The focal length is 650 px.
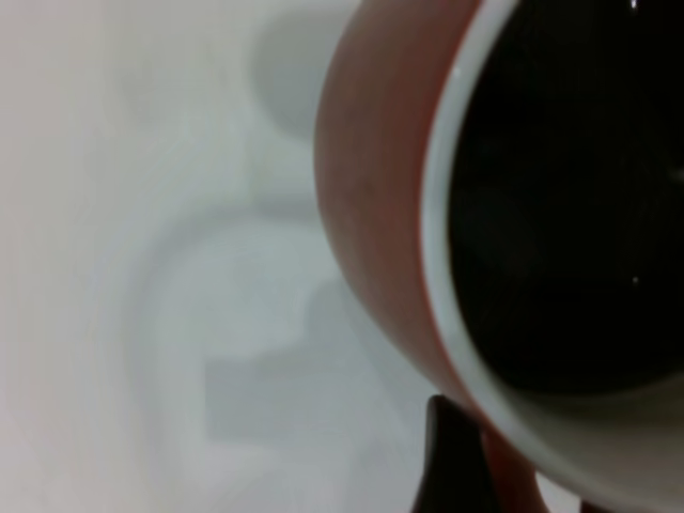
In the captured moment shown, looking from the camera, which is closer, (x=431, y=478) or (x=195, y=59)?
(x=431, y=478)

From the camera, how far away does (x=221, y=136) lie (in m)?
0.155

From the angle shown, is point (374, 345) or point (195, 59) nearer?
point (195, 59)

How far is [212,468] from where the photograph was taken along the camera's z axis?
0.577 ft

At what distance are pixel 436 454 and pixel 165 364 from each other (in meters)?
0.089

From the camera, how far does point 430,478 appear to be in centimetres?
9.5

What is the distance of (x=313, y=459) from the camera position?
17.9 cm

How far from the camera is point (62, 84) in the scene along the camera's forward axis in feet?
0.489

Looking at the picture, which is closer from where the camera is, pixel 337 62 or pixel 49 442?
pixel 337 62

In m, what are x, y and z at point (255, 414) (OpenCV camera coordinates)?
(-0.021, 0.041, 0.174)

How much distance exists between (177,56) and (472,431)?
10.5cm

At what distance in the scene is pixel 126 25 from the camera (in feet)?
0.483

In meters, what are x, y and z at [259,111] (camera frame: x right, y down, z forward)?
(-0.018, -0.036, 0.155)

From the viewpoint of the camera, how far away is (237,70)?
152 millimetres

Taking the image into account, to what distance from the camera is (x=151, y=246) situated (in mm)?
160

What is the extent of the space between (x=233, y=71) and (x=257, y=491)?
111mm

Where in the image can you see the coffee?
(565,214)

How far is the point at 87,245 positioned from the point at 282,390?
6.2 cm
